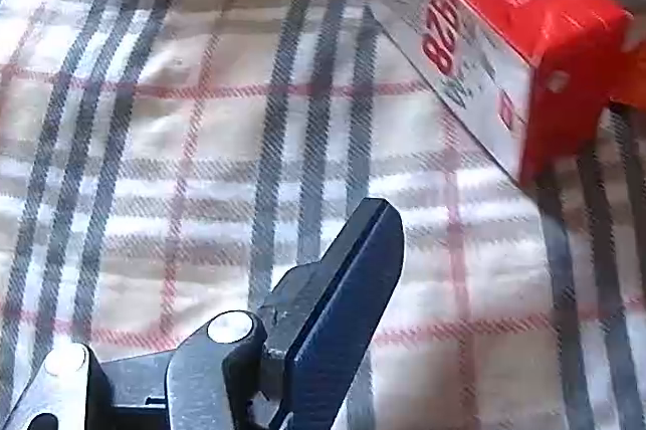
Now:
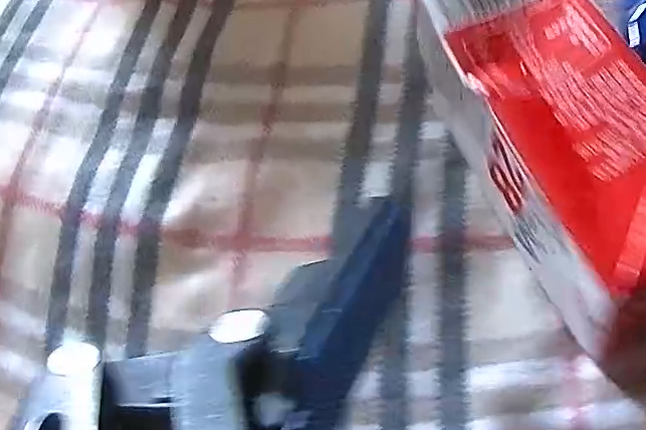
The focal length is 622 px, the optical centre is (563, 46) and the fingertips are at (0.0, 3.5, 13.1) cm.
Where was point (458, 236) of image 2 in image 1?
[367, 85]
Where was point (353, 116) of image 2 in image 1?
[291, 3]
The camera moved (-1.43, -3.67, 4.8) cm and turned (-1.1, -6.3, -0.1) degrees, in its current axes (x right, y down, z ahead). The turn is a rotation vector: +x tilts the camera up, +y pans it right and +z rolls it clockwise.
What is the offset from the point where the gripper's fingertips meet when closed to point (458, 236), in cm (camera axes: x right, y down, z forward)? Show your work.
Match in image 1: (367, 85)
Lens distortion: small
Corrected for the turn = (367, 85) rotated by (1.1, 6.3, 0.1) degrees = (440, 72)
Disparity in y = 72 - 236 = -164 px
Pixels from centre = 72 - 46 = 26 px
Depth = (focal length * move down - pixels from centre * move ahead) / disparity = (622 * (-3.67) - 26 * 4.8) / (-164) = (-2282.74 - 124.8) / (-164) = -2407.54 / (-164) = 14.7 cm
Right of the camera ≈ -2.6 cm
Down from the camera ≈ 4.7 cm
From the fingertips = (right, down, depth) - fingertips = (-2.6, 4.7, 14.7) - (0.0, 3.5, 13.1) = (-2.6, 1.2, 1.6) cm
Between the fingers? maybe
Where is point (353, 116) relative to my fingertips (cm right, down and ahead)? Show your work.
Match in image 1: (291, 3)
Lens distortion: large, but it mostly cancels out here
Corrected for the turn = (291, 3) rotated by (1.1, 6.3, 0.1) degrees = (369, -7)
Disparity in y = -7 - 116 = -123 px
Pixels from centre = -7 - 46 = -53 px
Depth = (focal length * move down - pixels from centre * move ahead) / disparity = (622 * (-3.67) - (-53) * 4.8) / (-123) = (-2282.74 - (-254.4)) / (-123) = -2028.34 / (-123) = 16.5 cm
Right of the camera ≈ -5.8 cm
Down from the camera ≈ 1.9 cm
From the fingertips = (right, down, depth) - fingertips = (-5.8, 1.9, 16.5) - (0.0, 3.5, 13.1) = (-5.8, -1.6, 3.4) cm
Between the fingers? no
